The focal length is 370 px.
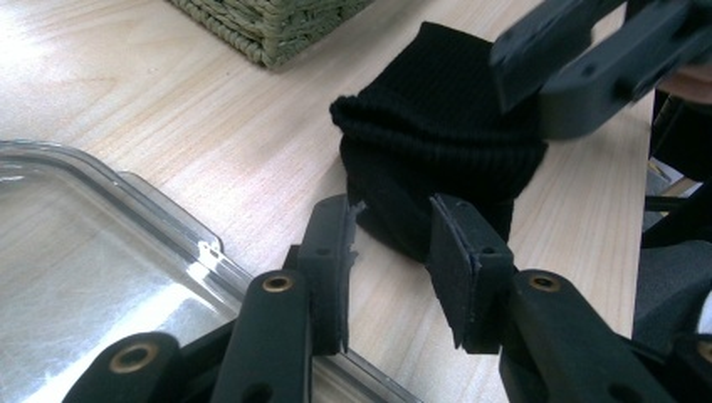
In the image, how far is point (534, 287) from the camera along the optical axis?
65mm

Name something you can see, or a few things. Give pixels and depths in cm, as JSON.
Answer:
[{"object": "black knit sock", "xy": [445, 138], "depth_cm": 11.4}]

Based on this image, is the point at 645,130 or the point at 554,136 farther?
the point at 645,130

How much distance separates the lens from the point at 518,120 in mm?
139

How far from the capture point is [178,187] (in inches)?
5.08

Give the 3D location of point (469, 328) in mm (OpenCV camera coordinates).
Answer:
(22, 25, 72)

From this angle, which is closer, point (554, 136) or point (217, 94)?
point (554, 136)

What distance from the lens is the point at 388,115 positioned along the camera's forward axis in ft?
0.373

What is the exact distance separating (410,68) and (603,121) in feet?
0.247

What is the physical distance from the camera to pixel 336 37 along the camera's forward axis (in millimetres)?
196

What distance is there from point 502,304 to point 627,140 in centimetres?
23.6

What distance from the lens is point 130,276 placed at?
0.110m

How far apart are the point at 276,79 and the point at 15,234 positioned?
0.361ft

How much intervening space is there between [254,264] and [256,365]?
76mm

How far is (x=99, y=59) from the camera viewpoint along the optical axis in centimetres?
14.4

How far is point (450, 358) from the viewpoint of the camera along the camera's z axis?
13.0 centimetres

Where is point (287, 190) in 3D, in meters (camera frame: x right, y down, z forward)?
(-0.027, -0.004, 0.142)
